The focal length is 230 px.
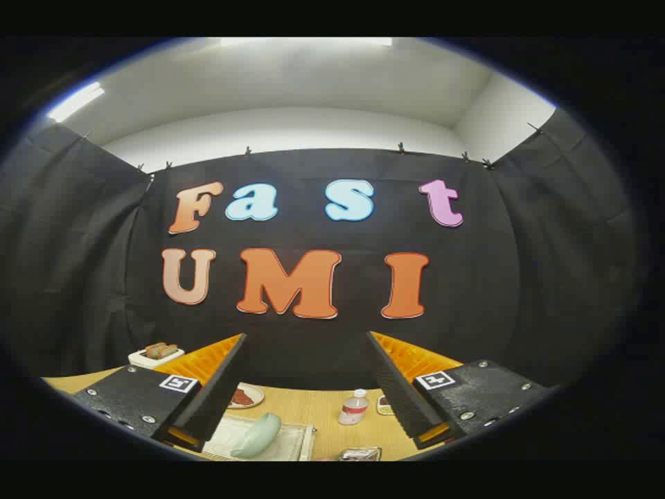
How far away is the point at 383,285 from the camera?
769 mm

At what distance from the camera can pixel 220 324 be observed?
0.734m

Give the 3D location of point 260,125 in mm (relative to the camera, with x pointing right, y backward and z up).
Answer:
(-413, -1174, 899)

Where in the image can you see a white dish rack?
(294, 443)

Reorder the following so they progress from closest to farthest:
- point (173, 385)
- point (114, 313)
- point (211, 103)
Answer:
point (173, 385) < point (114, 313) < point (211, 103)

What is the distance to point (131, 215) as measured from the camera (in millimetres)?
758

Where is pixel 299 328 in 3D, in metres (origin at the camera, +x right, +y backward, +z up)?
(-0.108, -0.734, -0.311)

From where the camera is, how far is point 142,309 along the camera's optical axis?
28.06 inches

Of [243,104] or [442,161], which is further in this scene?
[243,104]

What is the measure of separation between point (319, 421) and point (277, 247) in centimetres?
68.2

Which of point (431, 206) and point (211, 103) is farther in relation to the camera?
point (211, 103)

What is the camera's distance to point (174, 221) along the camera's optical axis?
82.2 cm

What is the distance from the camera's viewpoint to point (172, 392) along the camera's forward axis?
0.051 meters

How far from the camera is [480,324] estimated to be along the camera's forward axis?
2.423 ft

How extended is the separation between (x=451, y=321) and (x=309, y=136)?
128.8 cm

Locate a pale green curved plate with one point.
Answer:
(257, 435)

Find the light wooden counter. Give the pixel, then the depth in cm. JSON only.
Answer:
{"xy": [321, 408], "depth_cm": 54.4}

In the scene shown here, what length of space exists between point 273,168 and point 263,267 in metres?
0.473

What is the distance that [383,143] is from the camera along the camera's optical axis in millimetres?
1200

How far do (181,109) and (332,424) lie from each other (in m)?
2.148
